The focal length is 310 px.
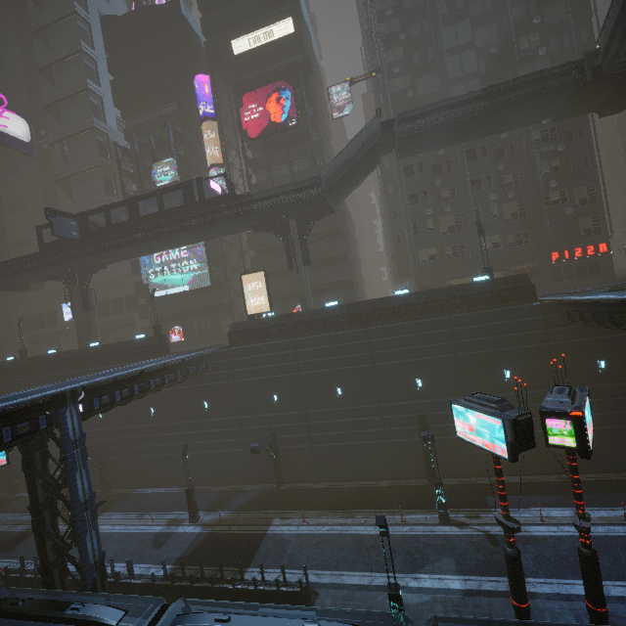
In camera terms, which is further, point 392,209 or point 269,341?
point 392,209

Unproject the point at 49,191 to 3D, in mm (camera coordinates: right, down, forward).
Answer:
(-42320, -19550, 50250)

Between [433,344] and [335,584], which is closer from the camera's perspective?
[335,584]

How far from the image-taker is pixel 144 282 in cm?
4119

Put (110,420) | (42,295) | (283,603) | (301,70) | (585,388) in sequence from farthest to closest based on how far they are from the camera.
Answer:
1. (42,295)
2. (301,70)
3. (110,420)
4. (283,603)
5. (585,388)

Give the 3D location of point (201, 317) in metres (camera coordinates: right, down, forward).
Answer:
(-14.18, 0.56, 39.62)

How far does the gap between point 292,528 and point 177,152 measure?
144ft

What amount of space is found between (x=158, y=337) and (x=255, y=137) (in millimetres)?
24295

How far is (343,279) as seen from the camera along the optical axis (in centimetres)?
3650

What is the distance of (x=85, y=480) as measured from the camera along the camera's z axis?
602 inches

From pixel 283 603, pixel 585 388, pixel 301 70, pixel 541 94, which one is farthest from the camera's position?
pixel 301 70

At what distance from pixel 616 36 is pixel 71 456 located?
3816 cm

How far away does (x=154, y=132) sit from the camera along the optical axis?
4181cm

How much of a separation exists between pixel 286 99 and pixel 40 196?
4455 cm

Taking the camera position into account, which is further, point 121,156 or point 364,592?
point 121,156

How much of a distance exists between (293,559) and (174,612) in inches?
357

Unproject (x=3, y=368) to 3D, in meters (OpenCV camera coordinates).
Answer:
(-33.72, 6.02, 34.09)

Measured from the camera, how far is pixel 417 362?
23438 millimetres

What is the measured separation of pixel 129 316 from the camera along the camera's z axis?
1865 inches

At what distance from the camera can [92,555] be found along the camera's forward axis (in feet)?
49.3

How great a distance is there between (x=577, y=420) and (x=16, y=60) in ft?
272

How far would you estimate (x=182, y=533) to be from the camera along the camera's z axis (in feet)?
72.0

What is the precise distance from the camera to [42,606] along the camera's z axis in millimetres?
10914
